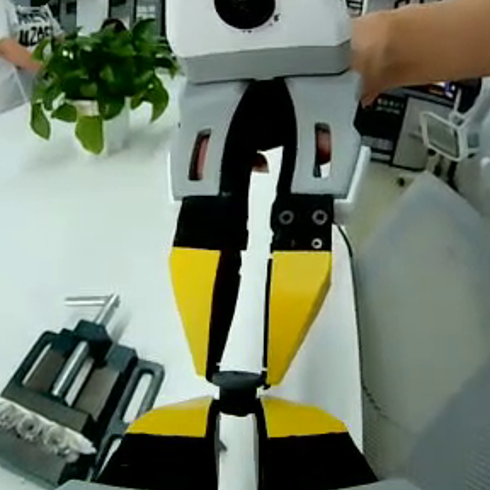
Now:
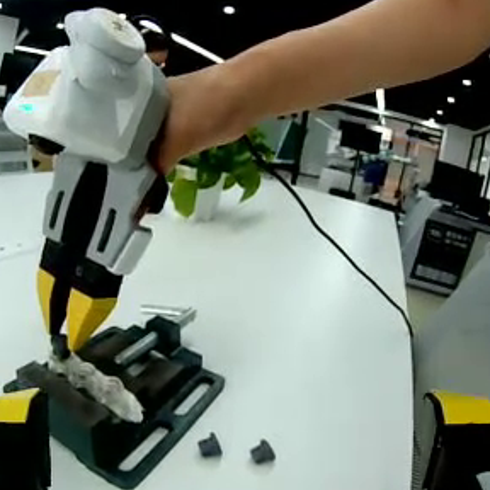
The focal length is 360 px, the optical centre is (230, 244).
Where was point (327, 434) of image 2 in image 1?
hidden
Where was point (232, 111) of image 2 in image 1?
moved
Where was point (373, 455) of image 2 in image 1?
hidden
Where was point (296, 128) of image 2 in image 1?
hidden
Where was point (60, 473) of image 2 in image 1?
out of view
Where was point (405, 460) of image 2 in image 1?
[353, 418]
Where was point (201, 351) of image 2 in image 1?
[135, 333]
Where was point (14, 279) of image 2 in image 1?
out of view
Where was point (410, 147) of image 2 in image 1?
hidden
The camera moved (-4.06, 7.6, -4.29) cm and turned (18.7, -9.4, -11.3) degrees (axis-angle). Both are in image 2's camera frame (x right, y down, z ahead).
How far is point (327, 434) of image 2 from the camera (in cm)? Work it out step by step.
In image 1: hidden, so can't triangulate
Estimated depth ≈ 27.2 cm
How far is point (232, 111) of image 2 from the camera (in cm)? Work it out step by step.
In image 1: it moved, so can't triangulate
Estimated depth ≈ 21.7 cm
